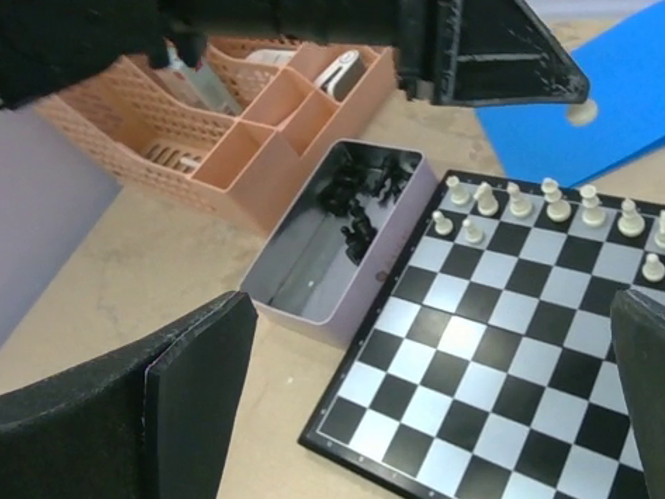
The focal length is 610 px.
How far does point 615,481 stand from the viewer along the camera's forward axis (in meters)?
0.36

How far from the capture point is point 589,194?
1.462ft

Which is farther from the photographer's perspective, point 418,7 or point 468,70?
point 468,70

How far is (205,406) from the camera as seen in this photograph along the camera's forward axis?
12.4 centimetres

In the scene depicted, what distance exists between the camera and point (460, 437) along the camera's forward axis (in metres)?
0.43

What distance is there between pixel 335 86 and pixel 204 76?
0.548 feet

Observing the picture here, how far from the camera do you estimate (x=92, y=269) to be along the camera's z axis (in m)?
0.79

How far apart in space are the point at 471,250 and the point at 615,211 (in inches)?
4.88

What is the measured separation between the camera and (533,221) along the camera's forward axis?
19.72 inches

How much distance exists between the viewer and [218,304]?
13.6cm

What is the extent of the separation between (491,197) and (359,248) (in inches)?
5.30

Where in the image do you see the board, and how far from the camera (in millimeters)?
(533,357), 436 millimeters

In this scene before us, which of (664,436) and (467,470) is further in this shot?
(467,470)

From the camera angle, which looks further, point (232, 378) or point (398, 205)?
point (398, 205)

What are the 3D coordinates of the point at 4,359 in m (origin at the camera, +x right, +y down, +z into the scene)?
(-0.370, 0.126, 0.772)

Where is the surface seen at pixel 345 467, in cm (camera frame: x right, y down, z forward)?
(1.1, 16.5, 46.9)

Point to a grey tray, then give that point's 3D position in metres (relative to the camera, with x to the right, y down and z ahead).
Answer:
(301, 287), at (-0.027, 0.037, 0.607)

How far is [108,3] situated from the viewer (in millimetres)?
255

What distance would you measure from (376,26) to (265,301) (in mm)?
370
